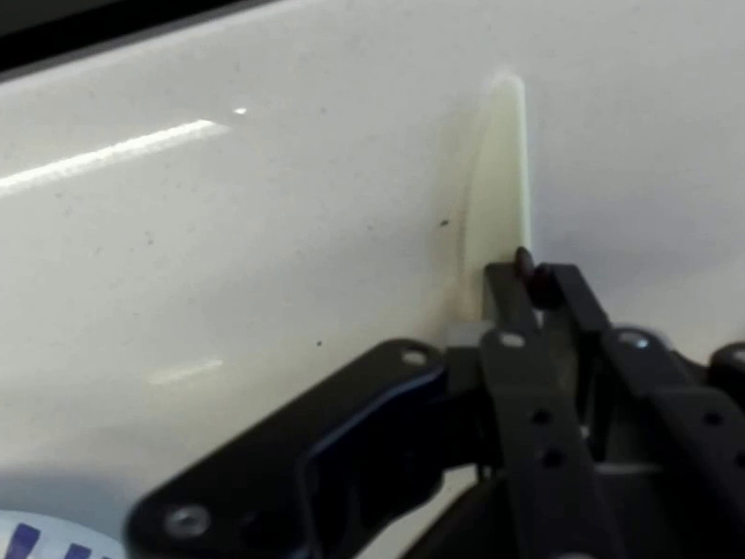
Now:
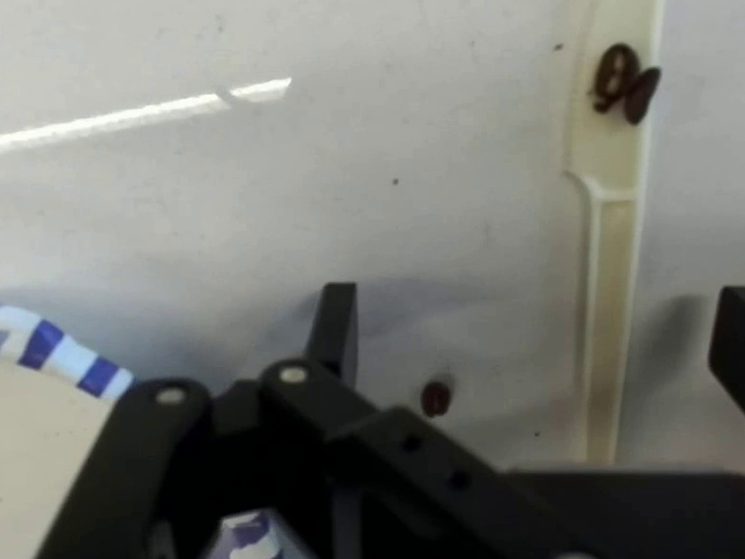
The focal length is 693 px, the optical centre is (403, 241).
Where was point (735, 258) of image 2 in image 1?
hidden
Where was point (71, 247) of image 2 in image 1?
[38, 429]
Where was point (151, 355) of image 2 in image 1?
[120, 507]
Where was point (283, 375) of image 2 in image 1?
on the gripper
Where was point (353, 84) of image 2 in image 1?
[271, 271]
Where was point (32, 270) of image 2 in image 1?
[5, 452]
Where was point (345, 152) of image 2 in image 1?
[271, 325]
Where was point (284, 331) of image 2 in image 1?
hidden
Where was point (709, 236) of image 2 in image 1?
hidden
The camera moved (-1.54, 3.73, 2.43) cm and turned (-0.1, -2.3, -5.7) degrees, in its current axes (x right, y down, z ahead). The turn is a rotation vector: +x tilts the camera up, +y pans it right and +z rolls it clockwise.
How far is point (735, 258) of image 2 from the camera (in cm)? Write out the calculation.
In image 1: hidden, so can't triangulate
Estimated depth ≈ 16.7 cm
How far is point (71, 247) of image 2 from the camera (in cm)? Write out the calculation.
In image 1: (38, 429)
Lens distortion: small
With the camera's turn undone = (38, 429) rotated by (0.1, 2.3, 5.7) degrees = (57, 389)
Shift in y = 389 - 247 = 142 px
Pixels from centre = 389 - 241 = 148 px
Depth = (focal length * move down - pixels from centre * move ahead) / shift = (693 * 3.73 - 148 * 2.43) / 142 = (2584.89 - 359.64) / 142 = 2225.25 / 142 = 15.7 cm
